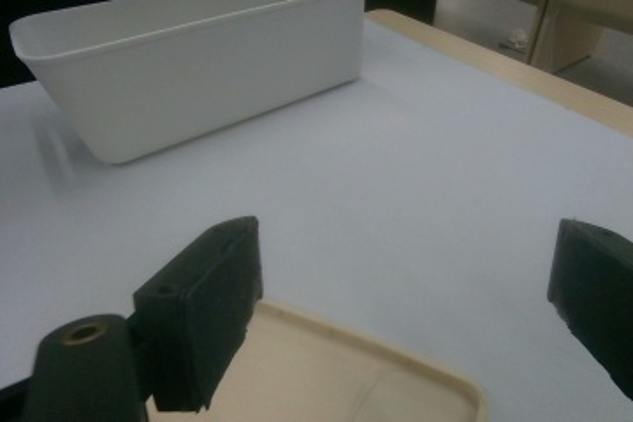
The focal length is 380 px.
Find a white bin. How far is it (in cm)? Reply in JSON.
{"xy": [157, 69], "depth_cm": 28.2}
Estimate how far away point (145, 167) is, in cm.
31.0
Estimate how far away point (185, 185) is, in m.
0.295
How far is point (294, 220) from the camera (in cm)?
26.9
